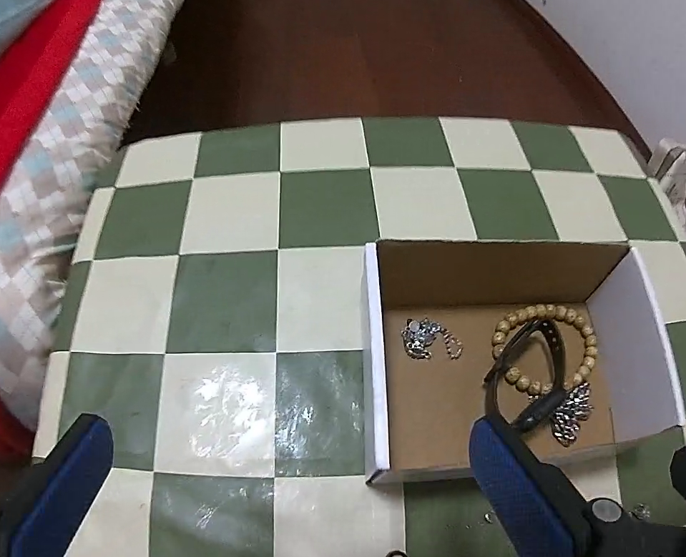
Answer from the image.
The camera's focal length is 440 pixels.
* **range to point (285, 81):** 114.4 centimeters
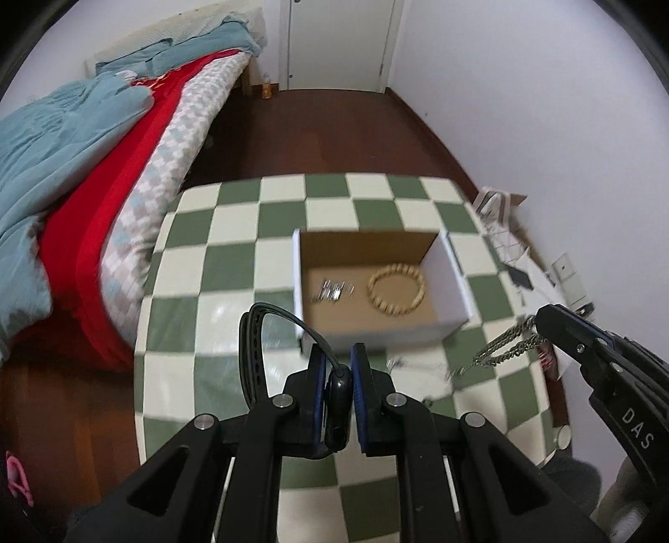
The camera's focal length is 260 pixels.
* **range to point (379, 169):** 116.6 centimeters
